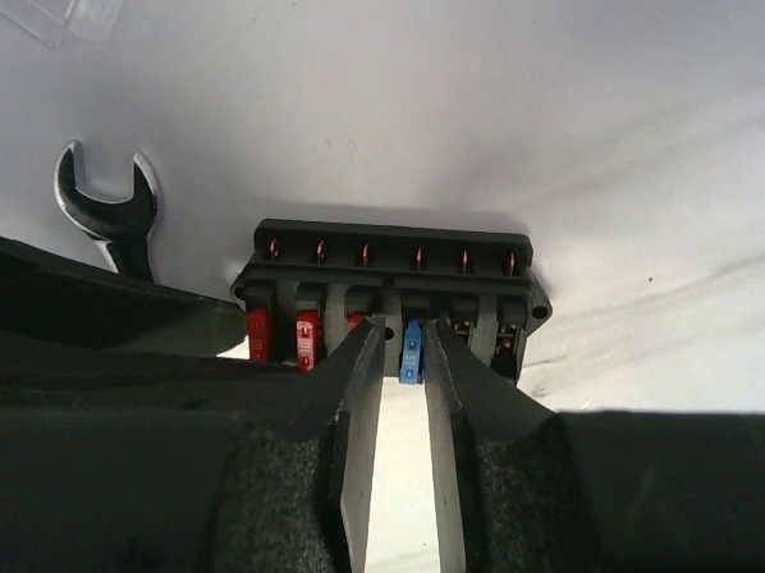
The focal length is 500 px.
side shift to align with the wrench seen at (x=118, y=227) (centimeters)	9.6 to the left
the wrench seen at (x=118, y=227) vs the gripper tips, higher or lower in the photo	higher
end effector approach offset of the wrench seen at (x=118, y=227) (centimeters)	3.9
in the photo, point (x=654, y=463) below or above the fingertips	below
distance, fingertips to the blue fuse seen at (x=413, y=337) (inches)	0.4
